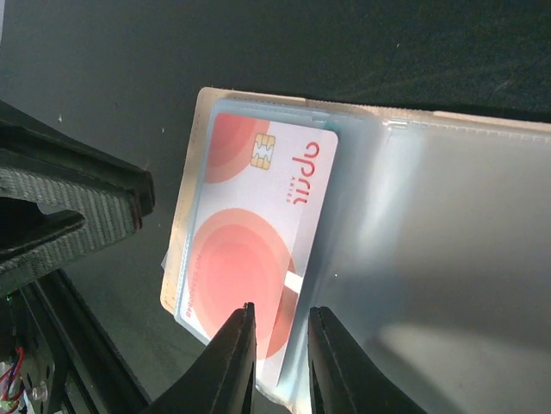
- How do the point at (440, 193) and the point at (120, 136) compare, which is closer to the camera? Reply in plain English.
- For the point at (440, 193) versus the point at (120, 136), closer to the camera is the point at (440, 193).
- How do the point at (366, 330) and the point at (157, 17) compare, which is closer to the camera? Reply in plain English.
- For the point at (366, 330) versus the point at (157, 17), closer to the camera is the point at (366, 330).
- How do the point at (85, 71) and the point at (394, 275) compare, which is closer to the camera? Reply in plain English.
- For the point at (85, 71) versus the point at (394, 275), closer to the camera is the point at (394, 275).
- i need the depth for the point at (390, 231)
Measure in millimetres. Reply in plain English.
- The point at (390, 231) sits 91 mm from the camera.
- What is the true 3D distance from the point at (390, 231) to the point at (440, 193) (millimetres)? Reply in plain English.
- The point at (390, 231) and the point at (440, 193) are 16 mm apart.
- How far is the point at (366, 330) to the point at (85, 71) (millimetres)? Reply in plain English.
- A string stretched from the point at (366, 330) to the point at (85, 71) would measure 257 mm.
